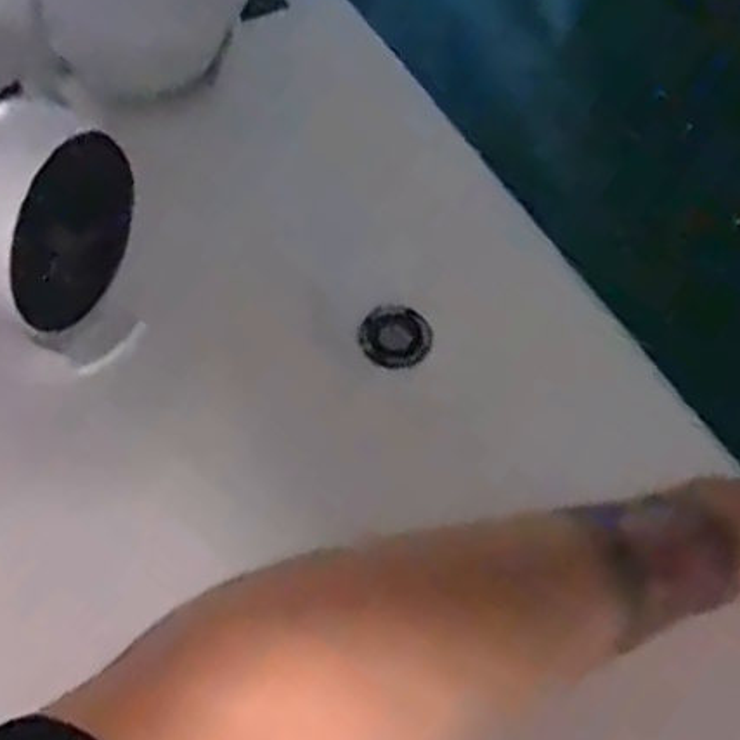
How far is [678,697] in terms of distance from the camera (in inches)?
20.21

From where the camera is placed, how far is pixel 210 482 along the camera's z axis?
66.7 centimetres

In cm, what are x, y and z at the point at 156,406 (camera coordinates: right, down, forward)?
(-12.6, 2.2, 63.2)

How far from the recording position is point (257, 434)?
2.230ft

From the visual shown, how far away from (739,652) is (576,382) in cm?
25.2

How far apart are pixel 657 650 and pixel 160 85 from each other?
0.479 m

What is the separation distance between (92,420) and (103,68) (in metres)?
0.253

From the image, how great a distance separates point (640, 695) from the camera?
51.7cm

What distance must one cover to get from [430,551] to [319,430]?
36.8 cm

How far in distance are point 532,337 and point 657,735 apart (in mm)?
289

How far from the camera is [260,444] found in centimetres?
68.2

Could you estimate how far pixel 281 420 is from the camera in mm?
686

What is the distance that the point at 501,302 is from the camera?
720 mm

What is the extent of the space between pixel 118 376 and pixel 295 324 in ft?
0.401

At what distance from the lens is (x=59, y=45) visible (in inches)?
27.55

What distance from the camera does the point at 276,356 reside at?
2.213 ft

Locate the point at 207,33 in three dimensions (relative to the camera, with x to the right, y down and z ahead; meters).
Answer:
(-0.108, -0.222, 0.719)

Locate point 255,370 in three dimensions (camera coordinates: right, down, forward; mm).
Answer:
(-72, 0, 669)
